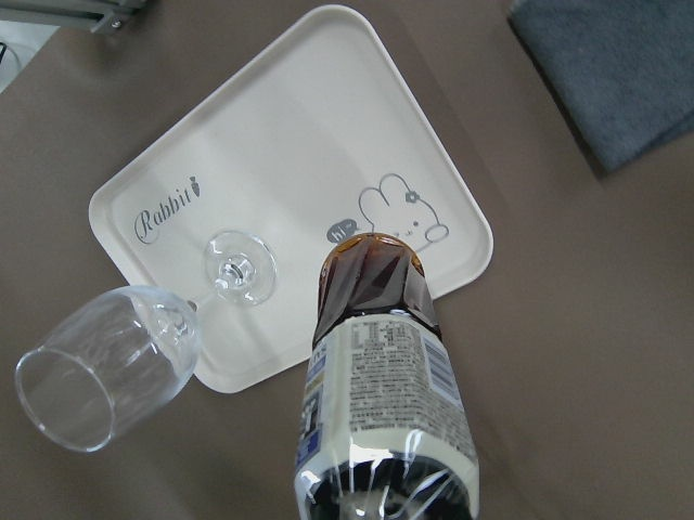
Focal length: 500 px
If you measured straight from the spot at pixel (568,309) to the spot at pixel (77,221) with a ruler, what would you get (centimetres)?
44.2 cm
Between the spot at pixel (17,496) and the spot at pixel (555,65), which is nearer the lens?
It's the spot at pixel (555,65).
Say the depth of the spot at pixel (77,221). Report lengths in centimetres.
Estimated at 47.7 cm.
